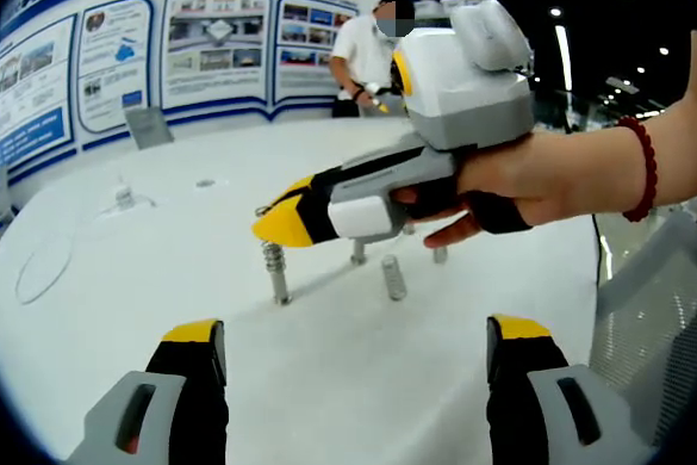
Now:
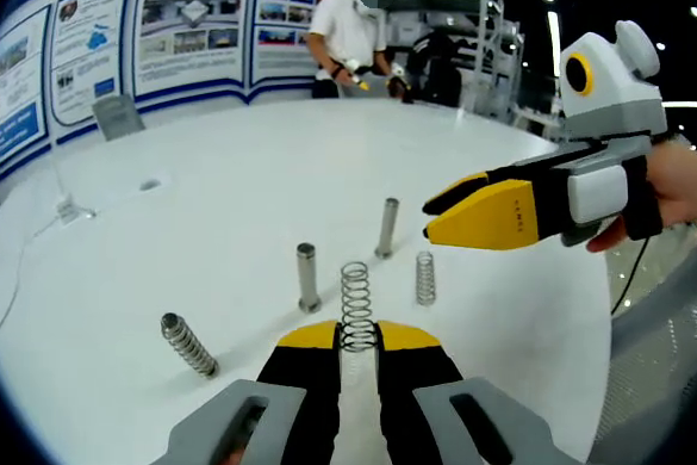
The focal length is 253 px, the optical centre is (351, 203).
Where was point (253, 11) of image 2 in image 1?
[275, 32]
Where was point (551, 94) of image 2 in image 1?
[562, 108]
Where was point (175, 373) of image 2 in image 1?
[254, 307]
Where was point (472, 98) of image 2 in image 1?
hidden
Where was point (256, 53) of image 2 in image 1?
[279, 72]
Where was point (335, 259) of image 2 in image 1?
hidden
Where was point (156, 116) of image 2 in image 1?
[183, 129]
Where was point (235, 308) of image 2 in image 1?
[301, 262]
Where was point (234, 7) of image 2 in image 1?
[257, 28]
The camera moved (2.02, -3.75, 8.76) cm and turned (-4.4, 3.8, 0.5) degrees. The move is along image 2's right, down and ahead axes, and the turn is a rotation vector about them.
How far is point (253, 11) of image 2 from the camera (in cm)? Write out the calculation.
In image 1: (275, 32)
Lens distortion: too large to triangulate
Estimated depth ≈ 157.4 cm
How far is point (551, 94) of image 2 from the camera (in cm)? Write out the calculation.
In image 1: (562, 108)
Lens distortion: too large to triangulate
Estimated depth ≈ 298.9 cm
